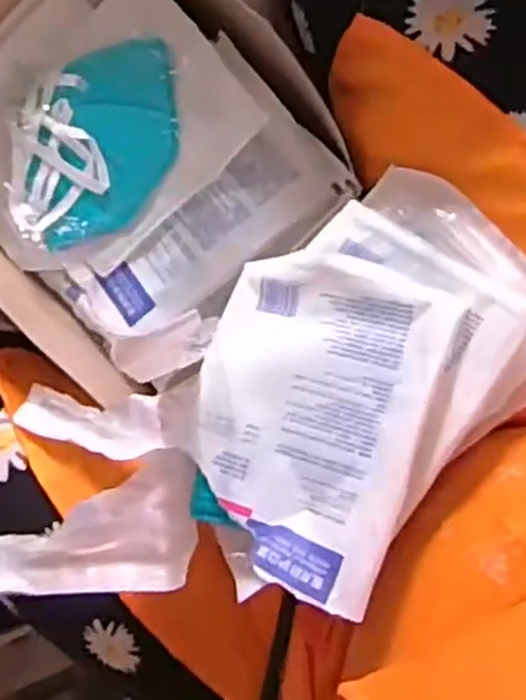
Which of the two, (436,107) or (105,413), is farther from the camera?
(105,413)

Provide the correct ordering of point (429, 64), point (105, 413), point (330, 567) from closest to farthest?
point (330, 567)
point (429, 64)
point (105, 413)

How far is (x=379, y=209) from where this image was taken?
40.8cm

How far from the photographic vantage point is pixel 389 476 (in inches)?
14.16

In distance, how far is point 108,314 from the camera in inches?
19.69

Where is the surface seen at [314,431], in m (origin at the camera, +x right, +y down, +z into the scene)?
(0.025, 0.040, 0.382)

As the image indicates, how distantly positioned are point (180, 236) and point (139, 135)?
68 mm

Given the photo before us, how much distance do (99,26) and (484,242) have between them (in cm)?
27.4

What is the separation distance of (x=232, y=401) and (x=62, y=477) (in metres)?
0.129

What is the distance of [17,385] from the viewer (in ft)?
1.621

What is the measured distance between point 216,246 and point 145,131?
85 millimetres

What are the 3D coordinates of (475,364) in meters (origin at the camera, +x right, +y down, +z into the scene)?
(0.101, 0.007, 0.373)

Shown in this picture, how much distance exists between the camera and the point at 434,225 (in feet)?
1.319

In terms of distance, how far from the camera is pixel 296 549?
36.7 centimetres

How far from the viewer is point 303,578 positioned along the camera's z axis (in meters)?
0.360

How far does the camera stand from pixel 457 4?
1.316 ft

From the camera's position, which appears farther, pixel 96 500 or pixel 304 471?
pixel 96 500

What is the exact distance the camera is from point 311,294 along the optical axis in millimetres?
396

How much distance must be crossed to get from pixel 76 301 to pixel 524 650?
0.341 meters

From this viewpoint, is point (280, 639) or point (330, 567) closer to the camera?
point (330, 567)

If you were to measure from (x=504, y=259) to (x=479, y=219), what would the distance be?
2.7 cm

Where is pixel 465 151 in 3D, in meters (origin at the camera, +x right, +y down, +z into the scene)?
(0.106, -0.104, 0.405)

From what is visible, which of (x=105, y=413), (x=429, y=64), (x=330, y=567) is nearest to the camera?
(x=330, y=567)
